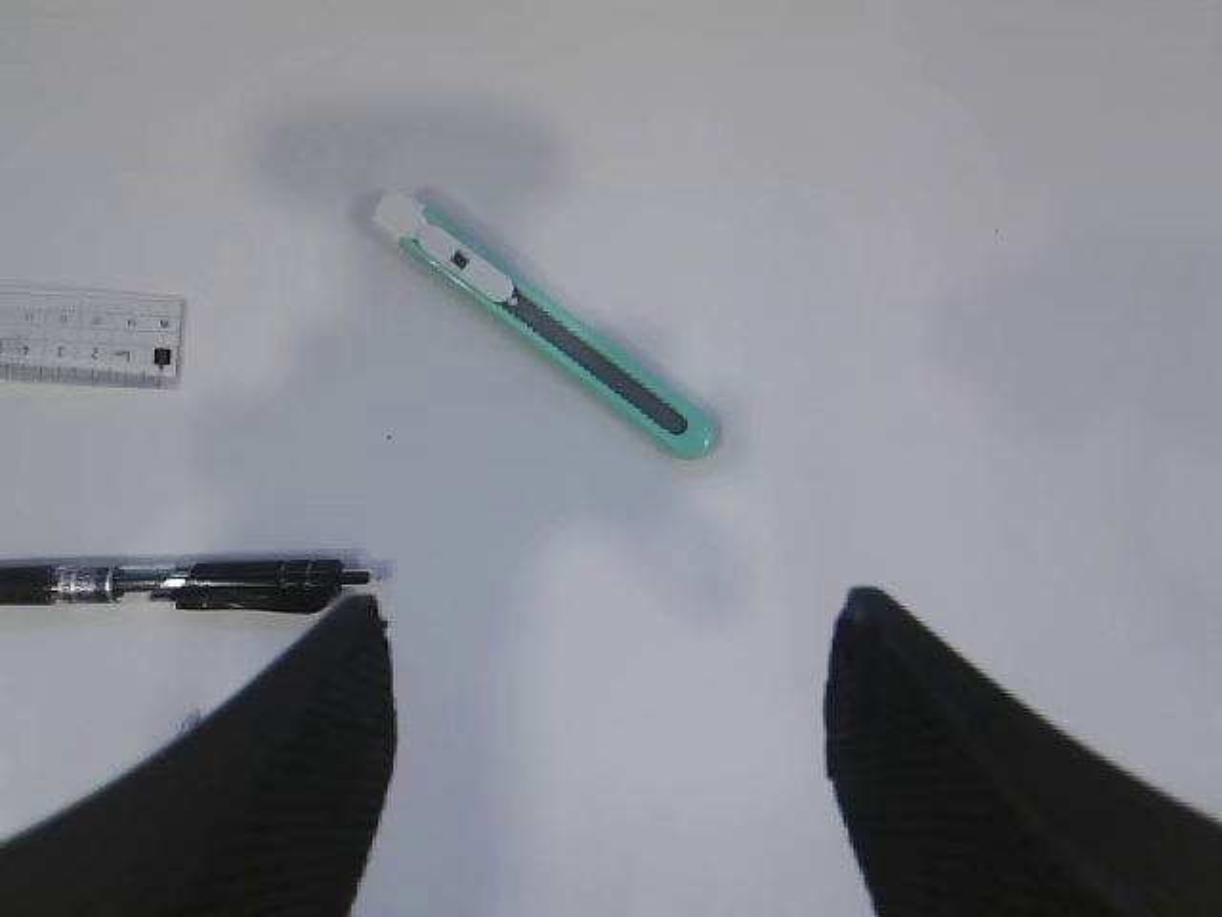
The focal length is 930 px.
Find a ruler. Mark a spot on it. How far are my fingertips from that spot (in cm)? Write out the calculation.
Where the fingertips would meet: pixel (605, 618), depth ≈ 12.1 cm
Ruler: pixel (65, 335), depth ≈ 29.7 cm
Forward = object depth − fingertip depth = 29.7 − 12.1 = 17.6 cm
Right of the fingertips ≈ -17.1 cm
Down from the fingertips ≈ -5.3 cm
Distance = √(forward² + right² + down²) = √(17.6² + (-17.1)² + (-5.3)²) = 25.1 cm
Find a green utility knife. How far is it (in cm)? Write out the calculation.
Location: (422, 230)
Edge pixels: (381, 199), (711, 450)
Apparent size = √((711 − 381)² + (450 − 199)²) = 415 px
Real size ≈ 12.9 cm
Depth = focal length × real size ÷ apparent size = 930 × 12.9 ÷ 415 = 28.9 cm
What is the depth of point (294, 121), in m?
0.308
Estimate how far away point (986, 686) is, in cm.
9.3
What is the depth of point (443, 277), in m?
0.297
